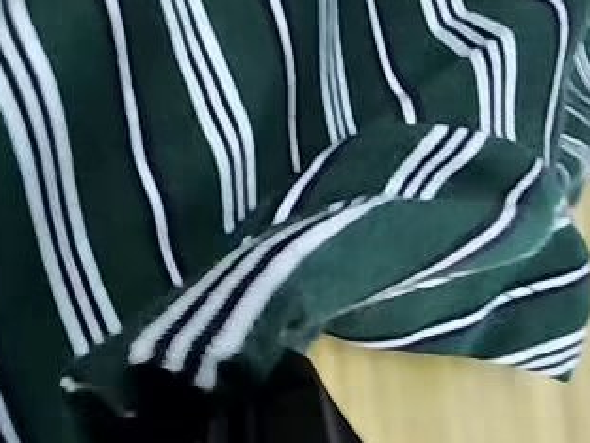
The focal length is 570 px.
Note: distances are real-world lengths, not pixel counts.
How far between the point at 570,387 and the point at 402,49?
127mm

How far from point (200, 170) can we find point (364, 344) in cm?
5.9

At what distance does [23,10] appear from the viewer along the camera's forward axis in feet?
0.38

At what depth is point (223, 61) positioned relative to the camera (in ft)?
0.47

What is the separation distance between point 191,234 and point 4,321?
43 millimetres

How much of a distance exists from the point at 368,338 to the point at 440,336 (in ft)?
0.09

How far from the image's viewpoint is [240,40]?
0.481ft

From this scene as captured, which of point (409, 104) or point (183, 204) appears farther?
point (409, 104)

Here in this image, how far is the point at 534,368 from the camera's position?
187mm

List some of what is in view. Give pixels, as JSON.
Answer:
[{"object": "fabric", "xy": [394, 238]}]

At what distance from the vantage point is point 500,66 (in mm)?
196

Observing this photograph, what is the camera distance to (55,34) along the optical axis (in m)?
0.12

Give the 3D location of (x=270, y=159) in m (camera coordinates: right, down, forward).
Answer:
(-0.006, -0.015, 0.144)

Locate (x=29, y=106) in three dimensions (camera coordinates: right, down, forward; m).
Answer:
(-0.052, -0.022, 0.112)

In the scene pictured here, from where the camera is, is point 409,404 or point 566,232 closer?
point 409,404

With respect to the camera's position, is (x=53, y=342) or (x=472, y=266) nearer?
(x=53, y=342)

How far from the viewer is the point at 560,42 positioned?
213mm

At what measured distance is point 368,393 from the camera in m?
0.14
